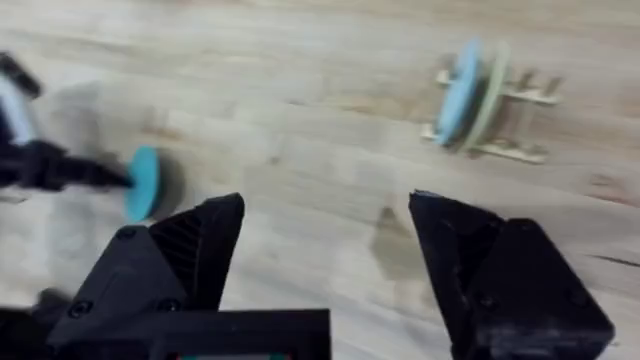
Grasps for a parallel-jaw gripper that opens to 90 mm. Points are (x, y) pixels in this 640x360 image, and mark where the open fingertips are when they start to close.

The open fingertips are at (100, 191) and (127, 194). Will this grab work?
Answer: Yes

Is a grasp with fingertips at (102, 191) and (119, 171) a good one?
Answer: Yes

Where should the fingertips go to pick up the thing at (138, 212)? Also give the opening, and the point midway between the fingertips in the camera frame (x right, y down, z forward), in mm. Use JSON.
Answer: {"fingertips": [[120, 194], [166, 170]], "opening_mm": 90, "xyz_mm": [-275, 12, 553]}

